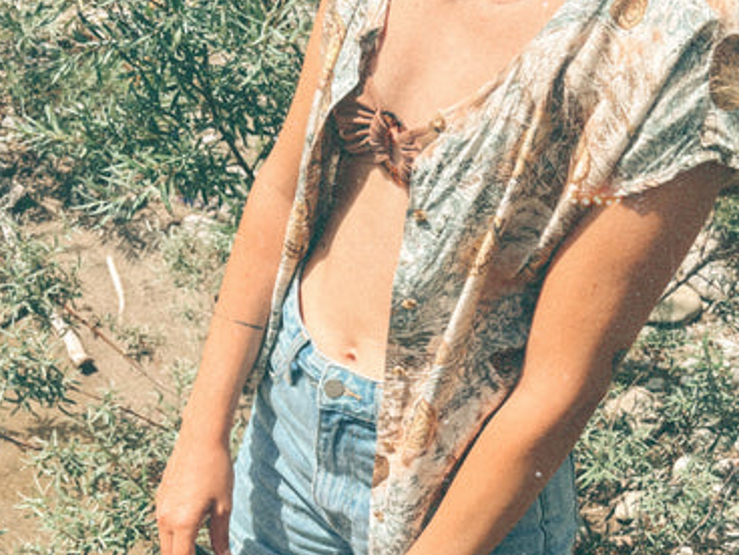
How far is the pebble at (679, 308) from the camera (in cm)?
396.6
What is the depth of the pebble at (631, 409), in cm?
357.4
